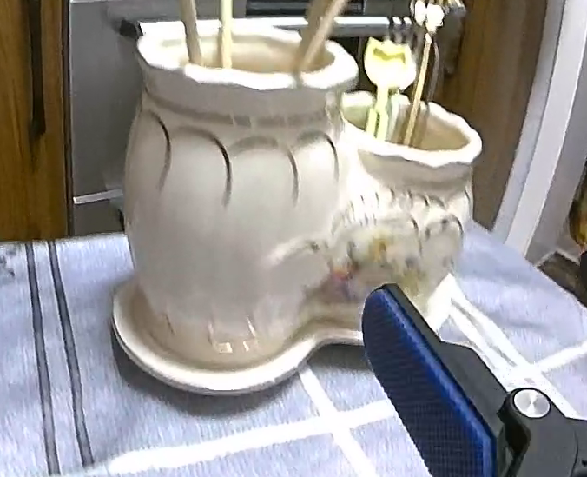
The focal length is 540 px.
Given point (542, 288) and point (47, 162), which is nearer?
point (542, 288)

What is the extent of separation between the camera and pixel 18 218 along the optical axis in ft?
1.586

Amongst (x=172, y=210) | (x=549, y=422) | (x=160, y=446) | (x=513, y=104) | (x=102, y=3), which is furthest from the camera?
(x=513, y=104)

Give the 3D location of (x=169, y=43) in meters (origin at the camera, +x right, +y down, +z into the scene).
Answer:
(-0.049, -0.080, 0.205)

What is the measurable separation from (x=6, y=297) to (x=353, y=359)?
0.639ft

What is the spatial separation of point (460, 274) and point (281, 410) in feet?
0.582

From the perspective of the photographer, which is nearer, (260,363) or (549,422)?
(549,422)

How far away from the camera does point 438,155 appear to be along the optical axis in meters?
0.225

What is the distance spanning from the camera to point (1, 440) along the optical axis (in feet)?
0.633

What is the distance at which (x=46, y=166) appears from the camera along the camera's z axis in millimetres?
474

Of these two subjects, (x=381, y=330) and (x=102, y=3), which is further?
(x=102, y=3)

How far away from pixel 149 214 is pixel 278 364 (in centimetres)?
9.6

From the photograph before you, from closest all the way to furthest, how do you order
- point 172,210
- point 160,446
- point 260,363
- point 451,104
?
point 172,210
point 160,446
point 260,363
point 451,104

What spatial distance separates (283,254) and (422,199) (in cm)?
7.3

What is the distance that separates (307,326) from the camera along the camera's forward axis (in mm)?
257

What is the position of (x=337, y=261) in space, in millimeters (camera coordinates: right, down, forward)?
(19, 10, 223)

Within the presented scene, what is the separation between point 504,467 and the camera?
74mm

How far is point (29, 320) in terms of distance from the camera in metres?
0.255

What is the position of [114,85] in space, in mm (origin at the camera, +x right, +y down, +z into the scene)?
(-172, -148, 482)

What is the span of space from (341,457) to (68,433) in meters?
0.120

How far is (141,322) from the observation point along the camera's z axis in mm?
245

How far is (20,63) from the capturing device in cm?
40.5

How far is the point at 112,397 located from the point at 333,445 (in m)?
0.103
